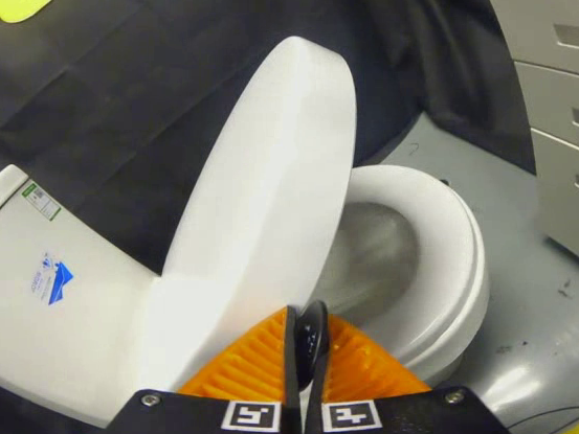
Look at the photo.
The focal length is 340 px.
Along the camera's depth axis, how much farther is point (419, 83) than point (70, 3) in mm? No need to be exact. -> 350 millimetres
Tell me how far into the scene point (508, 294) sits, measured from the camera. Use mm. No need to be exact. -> 507 millimetres
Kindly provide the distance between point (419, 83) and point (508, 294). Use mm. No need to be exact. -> 850 millimetres
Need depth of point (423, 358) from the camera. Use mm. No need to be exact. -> 232 millimetres
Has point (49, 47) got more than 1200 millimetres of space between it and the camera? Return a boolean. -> False
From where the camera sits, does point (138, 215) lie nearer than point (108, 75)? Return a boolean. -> False
